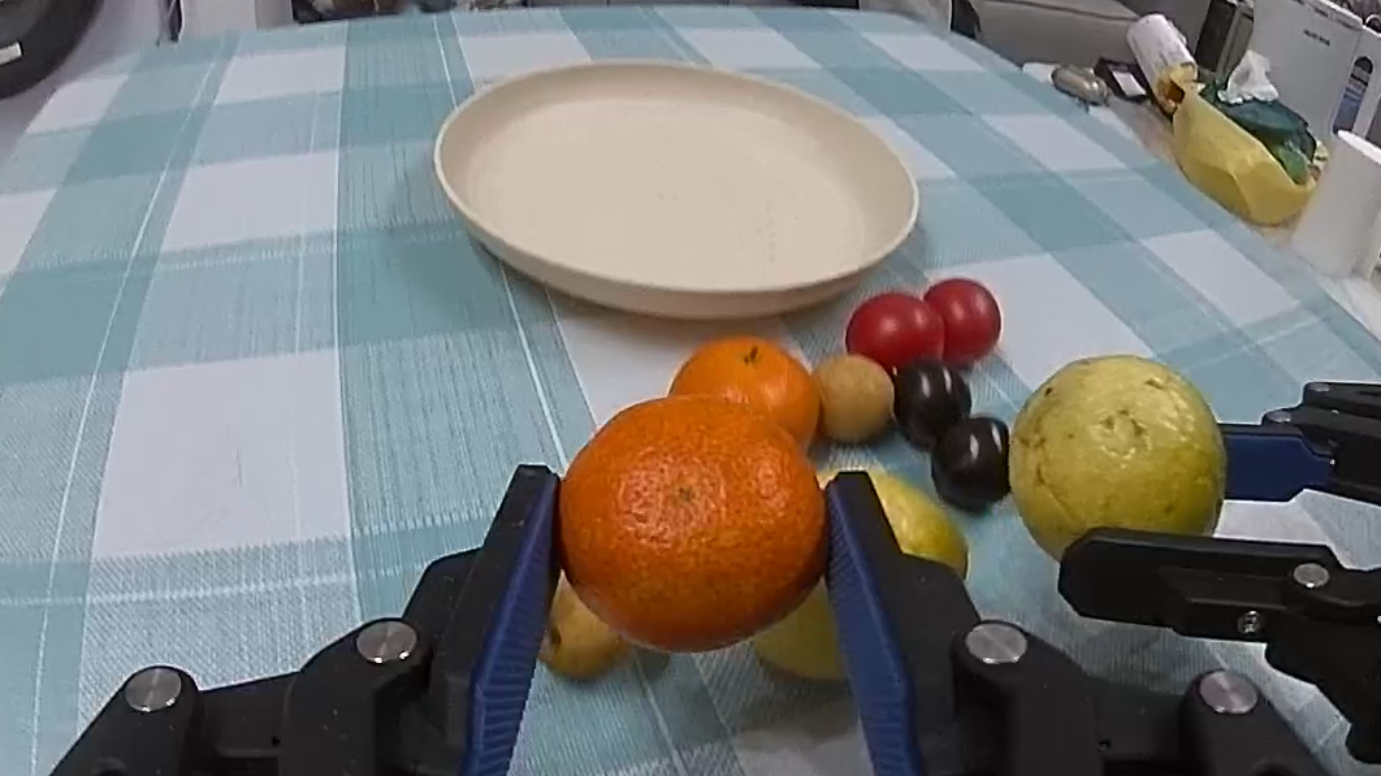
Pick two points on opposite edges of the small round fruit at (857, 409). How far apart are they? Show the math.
Real span ≈ 2.6 cm
Opposite edges: (849, 355), (863, 443)
Span in the image = √((863 − 849)² + (443 − 355)²) = 89 px
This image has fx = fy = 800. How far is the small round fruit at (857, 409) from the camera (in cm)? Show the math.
Depth = focal length × real span / span in the image = 800 × 2.6 / 89 = 23.4 cm
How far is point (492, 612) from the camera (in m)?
0.09
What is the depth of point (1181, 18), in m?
1.46
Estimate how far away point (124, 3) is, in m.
0.93
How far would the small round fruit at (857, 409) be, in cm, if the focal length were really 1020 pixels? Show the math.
Depth = focal length × real span / span in the image = 1020 × 2.6 / 89 = 29.8 cm
